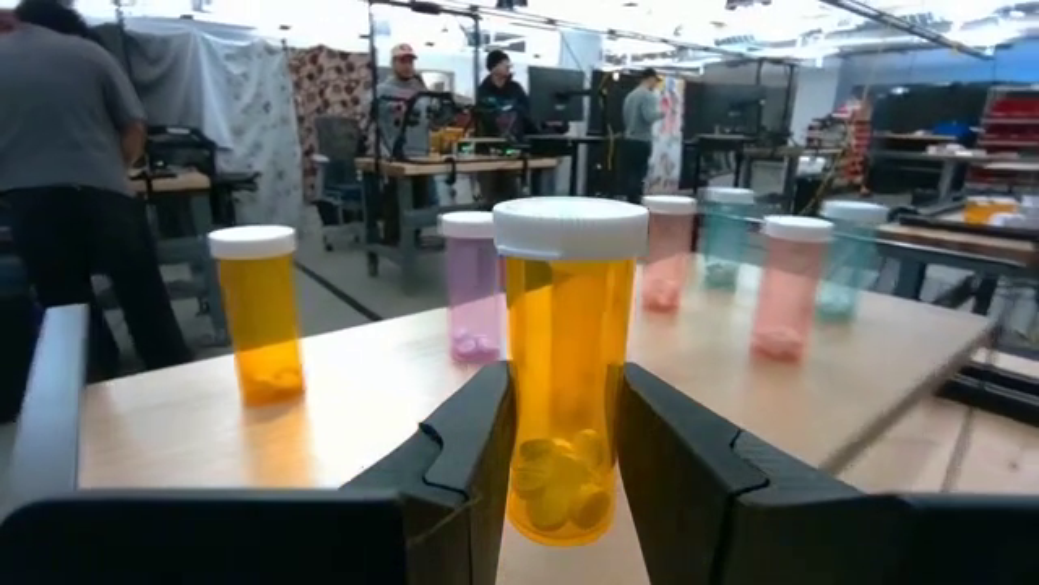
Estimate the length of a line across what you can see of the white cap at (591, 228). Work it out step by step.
Actual span ≈ 2.5 cm
Edges: (495, 228), (646, 228)
Apparent span = 646 − 495 = 151 px
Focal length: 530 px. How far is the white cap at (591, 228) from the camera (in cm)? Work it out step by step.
Distance from the camera = focal length × actual span ÷ apparent span = 530 × 2.5 ÷ 151 = 8.8 cm
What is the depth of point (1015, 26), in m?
4.276
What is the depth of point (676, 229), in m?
0.285
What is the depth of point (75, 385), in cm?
14.5
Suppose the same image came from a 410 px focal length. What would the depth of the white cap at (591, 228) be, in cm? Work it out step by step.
Distance from the camera = focal length × actual span ÷ apparent span = 410 × 2.5 ÷ 151 = 6.8 cm
